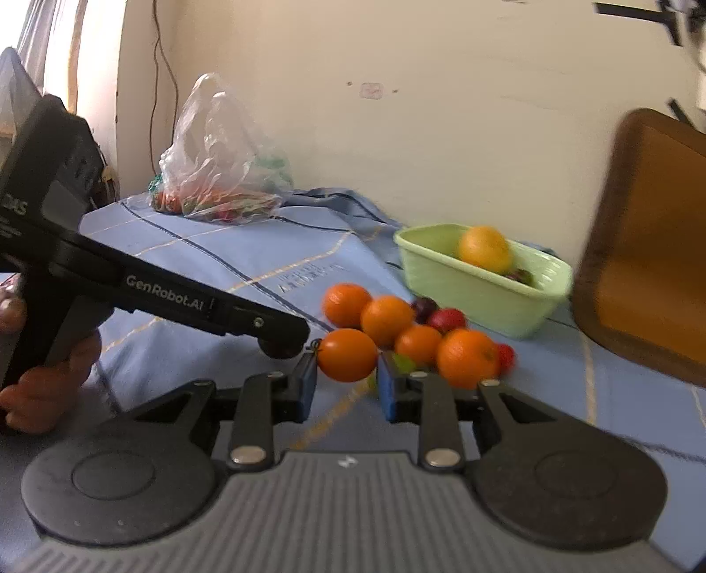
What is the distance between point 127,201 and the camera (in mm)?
507

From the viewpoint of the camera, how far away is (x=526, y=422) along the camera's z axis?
0.07m

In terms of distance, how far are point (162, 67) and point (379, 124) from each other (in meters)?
0.60

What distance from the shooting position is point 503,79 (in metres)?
0.33

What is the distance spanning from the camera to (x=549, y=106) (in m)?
0.32

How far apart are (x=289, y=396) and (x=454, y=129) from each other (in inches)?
16.72

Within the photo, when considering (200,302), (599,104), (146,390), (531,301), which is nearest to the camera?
(200,302)

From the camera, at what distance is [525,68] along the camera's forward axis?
310 millimetres

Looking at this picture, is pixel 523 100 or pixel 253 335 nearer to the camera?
pixel 253 335

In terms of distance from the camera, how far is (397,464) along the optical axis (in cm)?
5.3

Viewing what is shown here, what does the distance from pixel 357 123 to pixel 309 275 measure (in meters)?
0.28

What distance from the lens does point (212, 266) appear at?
1.092ft

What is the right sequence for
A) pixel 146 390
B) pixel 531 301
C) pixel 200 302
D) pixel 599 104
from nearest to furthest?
pixel 200 302 < pixel 146 390 < pixel 531 301 < pixel 599 104

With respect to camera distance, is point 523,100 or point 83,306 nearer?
point 83,306

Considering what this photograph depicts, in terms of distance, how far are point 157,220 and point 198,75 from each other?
397mm

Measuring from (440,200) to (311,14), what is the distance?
0.39m

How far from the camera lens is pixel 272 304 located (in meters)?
0.28

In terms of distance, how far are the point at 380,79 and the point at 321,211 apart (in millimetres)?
225

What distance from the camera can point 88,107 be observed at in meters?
0.64

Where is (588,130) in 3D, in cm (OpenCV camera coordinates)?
(31.0, -19.5, 29.8)

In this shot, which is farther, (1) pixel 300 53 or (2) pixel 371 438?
(1) pixel 300 53

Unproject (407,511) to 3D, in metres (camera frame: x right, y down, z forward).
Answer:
(0.010, 0.035, 0.041)

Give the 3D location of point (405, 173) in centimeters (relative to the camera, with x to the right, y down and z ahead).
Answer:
(9.1, -16.2, 46.2)
